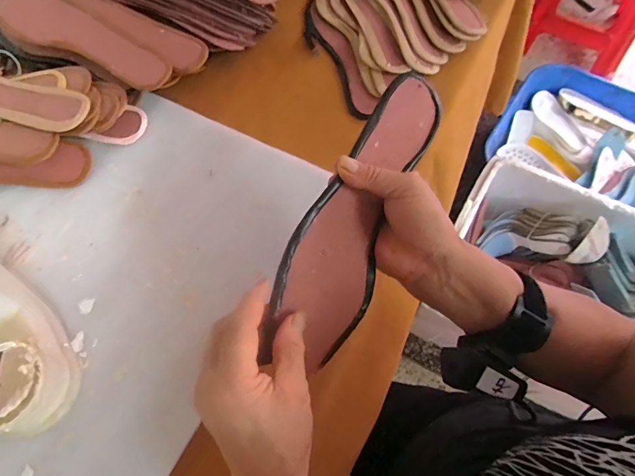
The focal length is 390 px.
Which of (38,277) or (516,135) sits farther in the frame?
(516,135)

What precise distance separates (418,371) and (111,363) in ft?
2.70

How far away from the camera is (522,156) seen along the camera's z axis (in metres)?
1.10

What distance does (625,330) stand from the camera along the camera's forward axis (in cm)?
30.3

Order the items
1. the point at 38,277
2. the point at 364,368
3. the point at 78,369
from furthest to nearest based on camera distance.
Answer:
the point at 364,368
the point at 38,277
the point at 78,369

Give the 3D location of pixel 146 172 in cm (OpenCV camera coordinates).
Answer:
(-19.5, -7.5, 44.9)

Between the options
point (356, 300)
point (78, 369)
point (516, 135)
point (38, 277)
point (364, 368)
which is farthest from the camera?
point (516, 135)

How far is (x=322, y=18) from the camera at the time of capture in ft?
1.76

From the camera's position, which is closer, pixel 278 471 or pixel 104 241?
pixel 278 471

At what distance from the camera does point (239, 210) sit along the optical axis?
1.369ft

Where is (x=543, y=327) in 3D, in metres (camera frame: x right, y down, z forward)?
(0.175, 0.069, 0.296)

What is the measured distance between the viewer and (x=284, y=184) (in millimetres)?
422

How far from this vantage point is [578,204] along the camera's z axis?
0.88 meters

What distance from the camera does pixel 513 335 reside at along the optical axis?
30.7 cm

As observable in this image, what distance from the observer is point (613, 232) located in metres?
0.87

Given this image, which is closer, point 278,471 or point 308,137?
point 278,471

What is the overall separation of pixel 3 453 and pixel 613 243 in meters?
1.07

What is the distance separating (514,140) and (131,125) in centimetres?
102.9

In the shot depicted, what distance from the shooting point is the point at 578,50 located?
1.33 meters

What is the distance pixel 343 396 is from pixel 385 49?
42.7cm

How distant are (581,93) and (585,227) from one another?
542mm

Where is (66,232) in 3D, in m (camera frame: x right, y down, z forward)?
(-0.272, -0.006, 0.429)

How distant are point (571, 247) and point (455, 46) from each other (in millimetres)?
607
